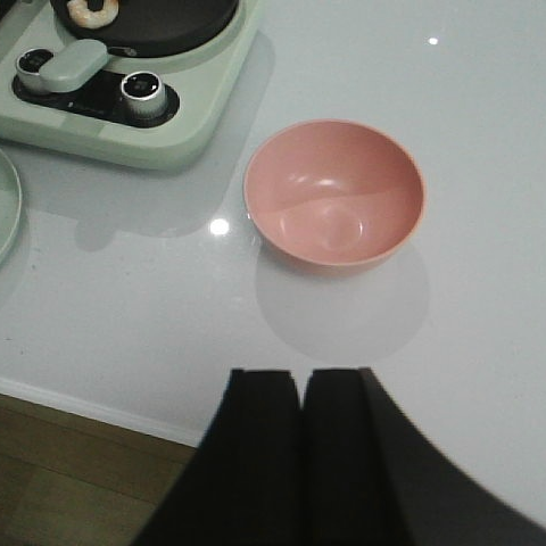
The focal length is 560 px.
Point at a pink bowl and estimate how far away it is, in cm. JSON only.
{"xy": [333, 192], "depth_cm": 45.9}
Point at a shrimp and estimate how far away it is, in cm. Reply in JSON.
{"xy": [91, 19], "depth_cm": 47.8}
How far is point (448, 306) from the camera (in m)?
0.427
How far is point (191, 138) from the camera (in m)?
0.429
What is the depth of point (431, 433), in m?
0.379
